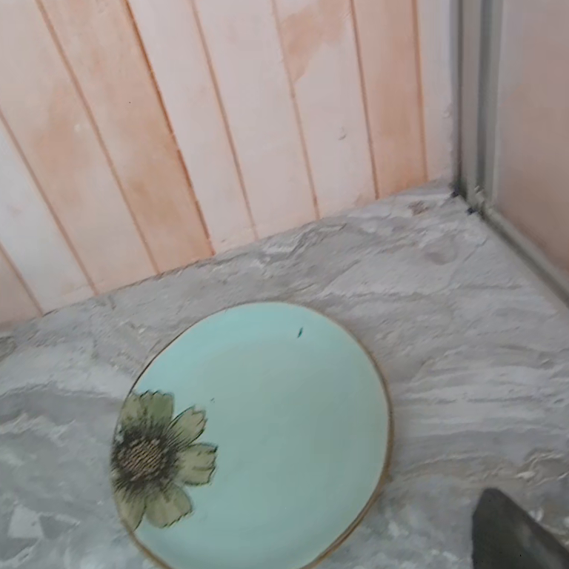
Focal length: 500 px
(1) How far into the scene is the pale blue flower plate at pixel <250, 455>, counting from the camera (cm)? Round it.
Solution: 36 cm.
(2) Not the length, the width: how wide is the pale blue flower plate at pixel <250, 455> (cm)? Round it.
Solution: 19 cm.
